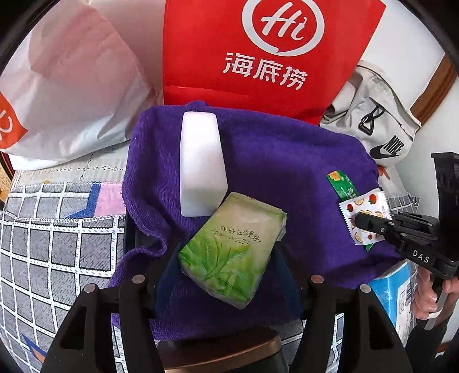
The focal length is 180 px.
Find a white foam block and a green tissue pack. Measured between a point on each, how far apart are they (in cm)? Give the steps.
White foam block: pixel (201, 163), depth ≈ 11.7 cm
Green tissue pack: pixel (234, 247), depth ≈ 10.7 cm
Offset in the image plane ≈ 5.8 cm
Depth offset = 11.7 - 10.7 = 1.0 cm
Total distance = sqrt(offset in the image plane^2 + depth offset^2) = sqrt(5.8^2 + 1.0^2) = 5.9 cm
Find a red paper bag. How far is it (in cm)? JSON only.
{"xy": [267, 57], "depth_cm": 13.6}
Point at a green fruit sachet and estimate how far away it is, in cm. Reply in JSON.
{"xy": [341, 186], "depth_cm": 21.5}
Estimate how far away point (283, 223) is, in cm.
12.4
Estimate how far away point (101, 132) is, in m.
0.136
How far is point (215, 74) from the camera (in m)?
0.157
